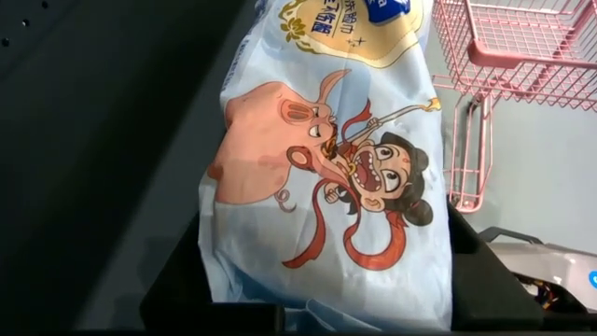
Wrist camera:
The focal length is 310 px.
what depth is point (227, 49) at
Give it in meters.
About 0.253 m
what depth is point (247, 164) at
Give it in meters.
About 0.086 m
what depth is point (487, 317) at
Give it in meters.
About 0.072 m
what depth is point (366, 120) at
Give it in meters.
About 0.091 m
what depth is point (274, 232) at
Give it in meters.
About 0.077 m
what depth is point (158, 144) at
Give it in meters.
About 0.206 m
